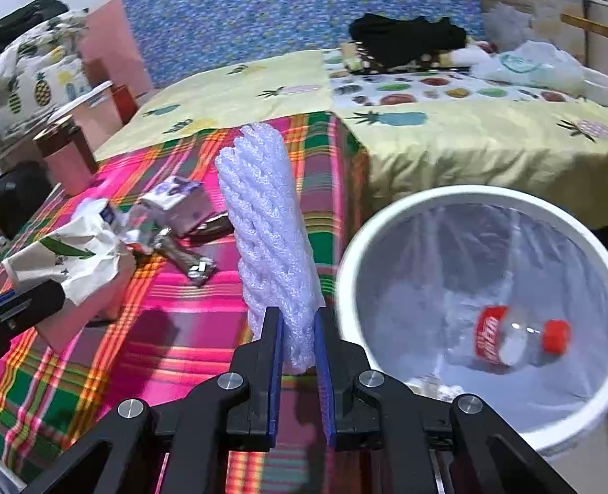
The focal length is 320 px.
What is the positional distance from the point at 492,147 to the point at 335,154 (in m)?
0.327

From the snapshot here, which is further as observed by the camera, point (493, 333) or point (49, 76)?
point (49, 76)

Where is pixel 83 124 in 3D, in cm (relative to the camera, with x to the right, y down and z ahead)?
(-81.2, -45.0, 92.1)

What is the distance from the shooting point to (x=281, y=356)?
0.095m

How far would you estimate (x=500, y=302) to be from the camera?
0.309 meters

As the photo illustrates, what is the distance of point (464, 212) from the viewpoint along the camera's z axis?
0.284 meters

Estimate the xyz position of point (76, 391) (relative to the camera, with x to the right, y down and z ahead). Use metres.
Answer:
(-0.179, 0.117, 0.190)

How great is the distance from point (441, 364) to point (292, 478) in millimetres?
238

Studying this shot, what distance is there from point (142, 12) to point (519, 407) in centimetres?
181.1

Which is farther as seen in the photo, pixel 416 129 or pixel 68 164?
pixel 416 129

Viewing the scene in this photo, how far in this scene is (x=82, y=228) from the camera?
0.537ft

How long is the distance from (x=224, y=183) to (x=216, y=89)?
112.1cm

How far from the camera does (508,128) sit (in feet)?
1.695

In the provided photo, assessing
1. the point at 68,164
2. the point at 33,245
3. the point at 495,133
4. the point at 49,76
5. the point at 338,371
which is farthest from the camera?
the point at 49,76

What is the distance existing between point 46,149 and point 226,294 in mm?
460

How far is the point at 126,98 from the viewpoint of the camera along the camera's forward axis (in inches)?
48.47

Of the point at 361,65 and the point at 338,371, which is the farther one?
the point at 361,65

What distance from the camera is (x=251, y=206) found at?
0.133 m

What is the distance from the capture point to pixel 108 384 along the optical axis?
194 millimetres

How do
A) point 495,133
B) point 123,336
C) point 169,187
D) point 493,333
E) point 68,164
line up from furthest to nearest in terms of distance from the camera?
1. point 495,133
2. point 68,164
3. point 169,187
4. point 493,333
5. point 123,336

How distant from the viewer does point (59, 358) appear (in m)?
0.216

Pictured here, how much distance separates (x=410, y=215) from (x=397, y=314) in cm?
9.9

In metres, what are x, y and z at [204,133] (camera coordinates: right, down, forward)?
(-0.163, -0.186, 0.488)
